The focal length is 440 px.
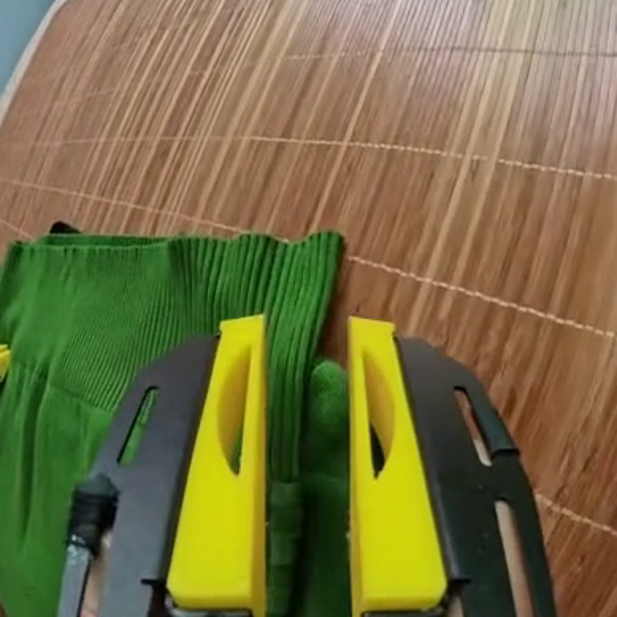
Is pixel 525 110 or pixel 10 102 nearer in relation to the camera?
pixel 525 110

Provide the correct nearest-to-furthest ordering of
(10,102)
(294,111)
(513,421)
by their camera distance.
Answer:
(513,421)
(294,111)
(10,102)

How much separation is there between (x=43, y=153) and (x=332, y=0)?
0.417 meters

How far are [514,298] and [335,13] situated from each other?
20.3 cm

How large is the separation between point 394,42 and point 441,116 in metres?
0.061

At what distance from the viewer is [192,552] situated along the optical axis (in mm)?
63

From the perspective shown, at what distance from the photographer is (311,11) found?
248 millimetres

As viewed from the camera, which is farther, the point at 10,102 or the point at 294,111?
the point at 10,102

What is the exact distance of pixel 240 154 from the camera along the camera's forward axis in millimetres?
245

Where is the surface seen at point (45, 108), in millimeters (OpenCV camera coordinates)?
(-365, -283, 527)

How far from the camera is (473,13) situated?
0.182 meters

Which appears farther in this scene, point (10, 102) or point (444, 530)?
point (10, 102)

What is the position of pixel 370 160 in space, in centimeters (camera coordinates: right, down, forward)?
(2.8, -6.7, 19.4)

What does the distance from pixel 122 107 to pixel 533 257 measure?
0.375 meters

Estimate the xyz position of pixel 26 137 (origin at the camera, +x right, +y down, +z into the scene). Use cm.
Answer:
(-40.9, -25.5, 54.9)

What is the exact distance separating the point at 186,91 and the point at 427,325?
26.1 centimetres

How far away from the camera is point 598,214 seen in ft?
0.440

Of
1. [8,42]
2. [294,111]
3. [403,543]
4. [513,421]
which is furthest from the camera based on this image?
[8,42]

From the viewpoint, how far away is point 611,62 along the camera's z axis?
0.459 ft

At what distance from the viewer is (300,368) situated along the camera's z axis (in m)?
0.178

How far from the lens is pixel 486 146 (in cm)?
16.4

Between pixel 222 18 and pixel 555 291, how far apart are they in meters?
0.318

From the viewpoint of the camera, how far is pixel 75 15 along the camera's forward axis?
0.587m
